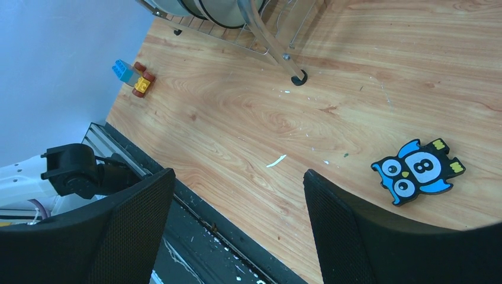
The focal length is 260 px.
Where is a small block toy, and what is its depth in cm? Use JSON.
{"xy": [133, 75], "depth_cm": 58.7}
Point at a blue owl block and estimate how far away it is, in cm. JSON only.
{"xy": [415, 171], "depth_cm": 24.7}
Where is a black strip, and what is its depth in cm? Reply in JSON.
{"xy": [248, 251], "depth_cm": 35.0}
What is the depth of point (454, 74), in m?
0.27
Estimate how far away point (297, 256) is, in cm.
30.8
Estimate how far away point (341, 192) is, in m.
0.10
